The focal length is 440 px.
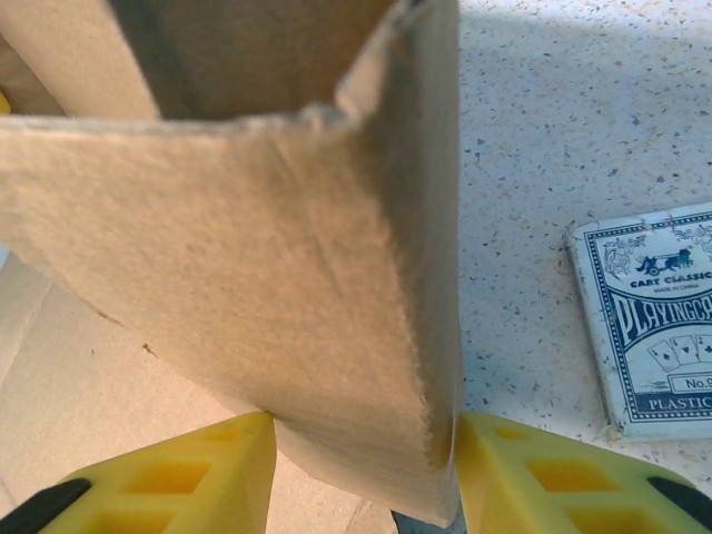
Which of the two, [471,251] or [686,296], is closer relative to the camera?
[686,296]

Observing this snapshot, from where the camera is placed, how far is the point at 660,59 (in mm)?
231

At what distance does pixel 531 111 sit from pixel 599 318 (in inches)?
5.21

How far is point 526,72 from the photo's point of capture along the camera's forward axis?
26.0cm

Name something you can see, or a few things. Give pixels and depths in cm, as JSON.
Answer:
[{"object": "playing-card pack", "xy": [645, 323], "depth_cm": 16.9}]

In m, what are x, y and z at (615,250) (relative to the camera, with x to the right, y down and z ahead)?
(0.110, -0.009, 0.183)

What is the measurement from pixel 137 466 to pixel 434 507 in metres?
0.095

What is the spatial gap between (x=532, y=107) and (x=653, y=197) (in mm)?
84

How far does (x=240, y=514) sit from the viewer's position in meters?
0.070

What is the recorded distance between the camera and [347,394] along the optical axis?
78 millimetres

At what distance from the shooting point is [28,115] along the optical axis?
0.806ft

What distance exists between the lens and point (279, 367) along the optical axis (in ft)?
0.256

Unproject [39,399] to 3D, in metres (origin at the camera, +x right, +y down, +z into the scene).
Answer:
(-0.225, 0.091, 0.304)

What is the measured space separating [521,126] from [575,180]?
1.88 inches

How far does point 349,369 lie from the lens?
6.9 centimetres

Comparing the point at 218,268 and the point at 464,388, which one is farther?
the point at 464,388

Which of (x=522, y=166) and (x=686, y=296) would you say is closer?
(x=686, y=296)

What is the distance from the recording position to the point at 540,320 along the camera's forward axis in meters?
0.202
